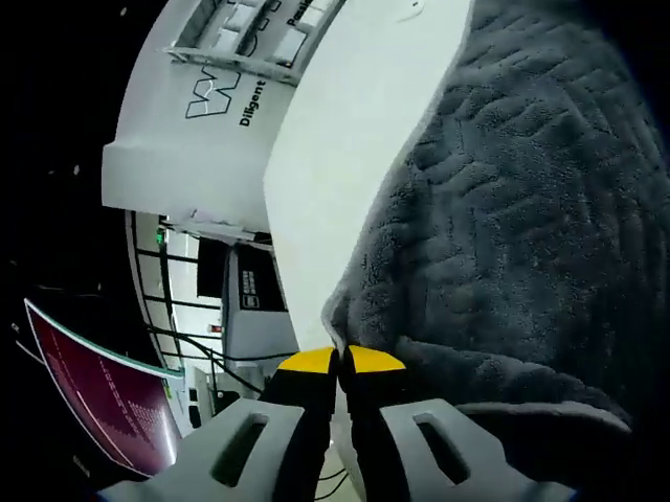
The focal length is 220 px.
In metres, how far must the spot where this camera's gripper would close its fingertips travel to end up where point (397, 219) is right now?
0.079

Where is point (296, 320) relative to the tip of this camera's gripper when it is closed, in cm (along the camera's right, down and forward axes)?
(-5.5, 4.6, 16.5)

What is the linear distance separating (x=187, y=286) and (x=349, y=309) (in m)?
3.865

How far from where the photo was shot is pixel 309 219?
11.76 inches

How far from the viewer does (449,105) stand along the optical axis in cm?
10.8

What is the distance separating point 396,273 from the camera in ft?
0.410

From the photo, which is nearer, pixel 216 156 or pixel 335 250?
pixel 335 250

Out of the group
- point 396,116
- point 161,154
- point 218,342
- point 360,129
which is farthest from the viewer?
point 218,342

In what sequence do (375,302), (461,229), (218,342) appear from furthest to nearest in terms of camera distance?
(218,342) > (375,302) > (461,229)

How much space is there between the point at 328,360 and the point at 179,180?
2.501 m

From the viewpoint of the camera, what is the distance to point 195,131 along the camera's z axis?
1680mm

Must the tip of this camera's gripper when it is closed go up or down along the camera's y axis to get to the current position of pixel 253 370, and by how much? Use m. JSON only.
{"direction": "down", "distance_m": 1.114}

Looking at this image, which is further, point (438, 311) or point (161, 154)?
point (161, 154)

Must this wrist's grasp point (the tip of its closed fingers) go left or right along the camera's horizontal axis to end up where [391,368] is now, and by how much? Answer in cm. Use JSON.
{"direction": "right", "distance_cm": 2.3}

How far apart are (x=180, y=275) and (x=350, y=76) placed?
373.1cm

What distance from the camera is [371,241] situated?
0.137m

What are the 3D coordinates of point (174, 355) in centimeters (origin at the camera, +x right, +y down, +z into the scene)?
(-378.4, 241.3, 361.6)

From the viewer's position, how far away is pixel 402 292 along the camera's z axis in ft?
0.398

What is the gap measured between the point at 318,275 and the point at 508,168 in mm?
212

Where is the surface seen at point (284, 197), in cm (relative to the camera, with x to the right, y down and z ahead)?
(-11.4, -11.0, 44.2)

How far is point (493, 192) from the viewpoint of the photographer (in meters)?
0.084

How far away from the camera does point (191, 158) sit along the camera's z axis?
1.775m

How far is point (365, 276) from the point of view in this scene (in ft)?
0.434

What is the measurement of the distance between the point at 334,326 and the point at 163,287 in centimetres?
406.5

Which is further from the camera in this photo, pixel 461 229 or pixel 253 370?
pixel 253 370

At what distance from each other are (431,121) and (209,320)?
441.6 cm

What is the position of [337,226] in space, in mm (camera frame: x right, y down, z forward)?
(-2, -24, 229)
